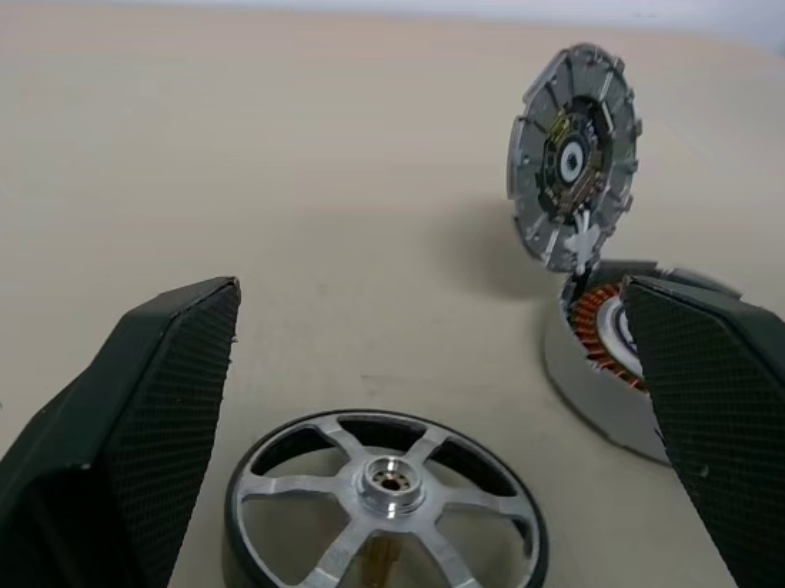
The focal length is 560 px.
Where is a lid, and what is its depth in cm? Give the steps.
Pixel: (574, 163)
Opposite edges: (560, 270), (585, 44)
Apparent size = sqrt((585 - 560)**2 + (270 - 44)**2) = 227 px
Physical size ~ 8.9 cm
Distance = focal length * physical size / apparent size = 560 * 8.9 / 227 = 22.0 cm
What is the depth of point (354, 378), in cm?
21.2
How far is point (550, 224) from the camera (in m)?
0.224
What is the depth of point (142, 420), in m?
0.063
